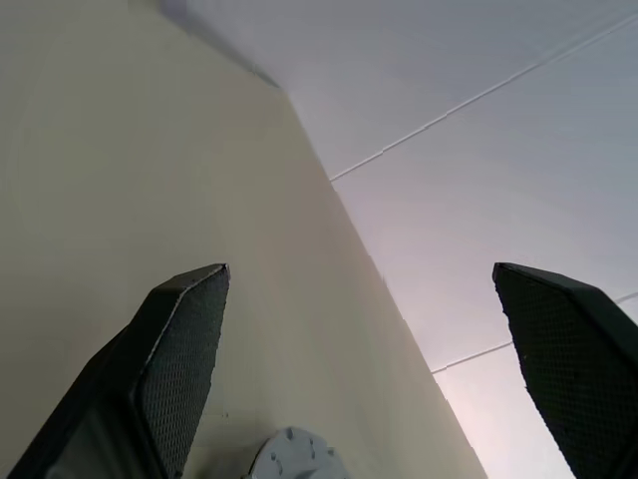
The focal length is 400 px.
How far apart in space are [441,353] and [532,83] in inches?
19.59

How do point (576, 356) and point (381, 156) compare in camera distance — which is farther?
point (381, 156)

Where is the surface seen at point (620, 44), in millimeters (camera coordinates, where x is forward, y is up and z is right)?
(552, 286, 436)

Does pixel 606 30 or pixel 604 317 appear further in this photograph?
pixel 606 30

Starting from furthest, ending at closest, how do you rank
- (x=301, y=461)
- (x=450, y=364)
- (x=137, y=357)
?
(x=450, y=364), (x=301, y=461), (x=137, y=357)

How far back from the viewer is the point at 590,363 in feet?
0.215

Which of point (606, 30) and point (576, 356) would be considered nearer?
point (576, 356)

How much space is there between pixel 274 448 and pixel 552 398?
0.148m

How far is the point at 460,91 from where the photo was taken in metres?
0.641

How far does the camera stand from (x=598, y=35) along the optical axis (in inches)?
22.12

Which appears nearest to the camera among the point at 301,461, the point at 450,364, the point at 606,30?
the point at 301,461

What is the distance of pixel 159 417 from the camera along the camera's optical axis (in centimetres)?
6.2

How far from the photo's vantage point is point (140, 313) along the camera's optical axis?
68 mm

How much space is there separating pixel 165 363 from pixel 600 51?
2.386 ft

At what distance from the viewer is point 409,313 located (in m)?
0.755

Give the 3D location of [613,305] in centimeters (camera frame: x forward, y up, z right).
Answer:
(6.9, -1.1, 5.3)

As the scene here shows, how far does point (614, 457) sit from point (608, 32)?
710mm

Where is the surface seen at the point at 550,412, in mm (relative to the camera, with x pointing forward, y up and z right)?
(77, -34, 47)

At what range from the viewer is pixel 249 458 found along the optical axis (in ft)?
0.609

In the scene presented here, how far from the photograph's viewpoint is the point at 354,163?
70.9 cm

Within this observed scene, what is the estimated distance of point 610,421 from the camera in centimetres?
6.1

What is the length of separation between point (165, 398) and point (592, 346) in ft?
0.238

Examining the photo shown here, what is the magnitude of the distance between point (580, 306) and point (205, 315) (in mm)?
74
